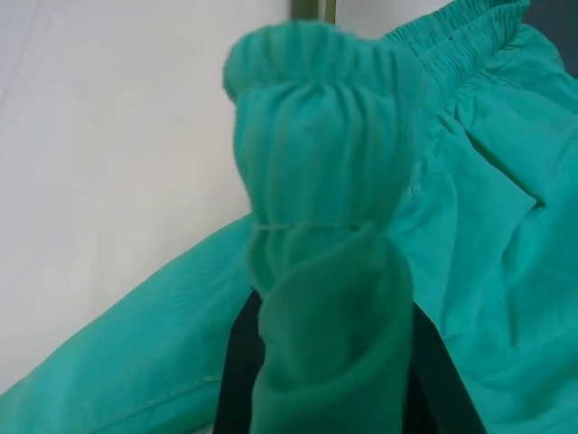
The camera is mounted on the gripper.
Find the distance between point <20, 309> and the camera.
20.3 cm
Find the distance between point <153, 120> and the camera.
25.4 cm
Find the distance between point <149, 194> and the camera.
22.4 cm
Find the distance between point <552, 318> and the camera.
10.9 cm
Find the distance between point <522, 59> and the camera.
14.5 cm
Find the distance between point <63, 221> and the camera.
22.7 cm
